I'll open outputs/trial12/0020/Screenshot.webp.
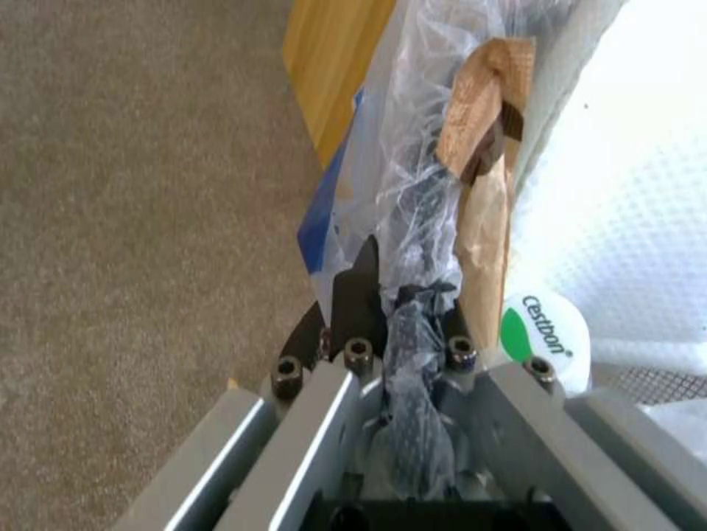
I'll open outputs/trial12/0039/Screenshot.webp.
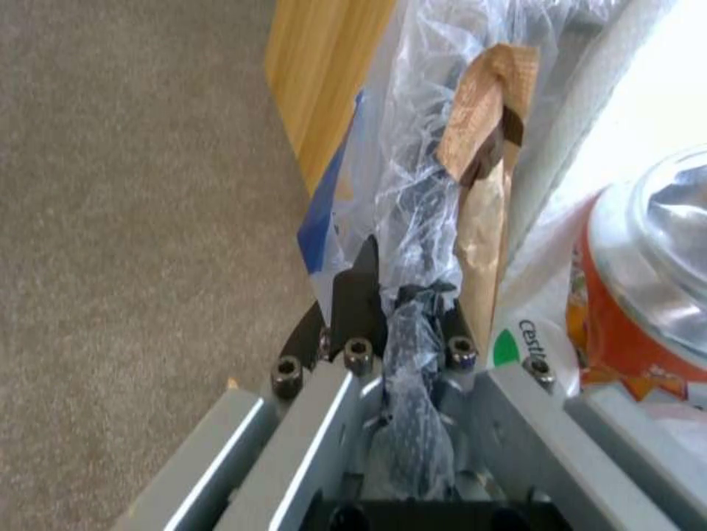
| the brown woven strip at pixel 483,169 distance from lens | 0.12 m |
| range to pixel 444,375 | 0.10 m |
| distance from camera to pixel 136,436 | 0.35 m |
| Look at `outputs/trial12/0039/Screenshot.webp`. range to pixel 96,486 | 0.32 m |
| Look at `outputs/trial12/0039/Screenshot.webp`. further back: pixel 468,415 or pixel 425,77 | Pixel 425,77 |
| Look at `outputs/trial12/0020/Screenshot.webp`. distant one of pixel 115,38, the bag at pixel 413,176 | Pixel 115,38 |
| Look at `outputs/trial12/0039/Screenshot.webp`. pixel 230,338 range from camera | 0.44 m |
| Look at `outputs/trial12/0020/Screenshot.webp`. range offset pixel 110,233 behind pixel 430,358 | 0.31 m |
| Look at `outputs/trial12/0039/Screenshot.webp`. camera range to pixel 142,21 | 0.62 m |
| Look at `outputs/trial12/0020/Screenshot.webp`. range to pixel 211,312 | 0.42 m |
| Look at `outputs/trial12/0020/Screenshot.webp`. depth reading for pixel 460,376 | 0.10 m |
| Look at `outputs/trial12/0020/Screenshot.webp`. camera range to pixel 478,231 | 0.12 m |
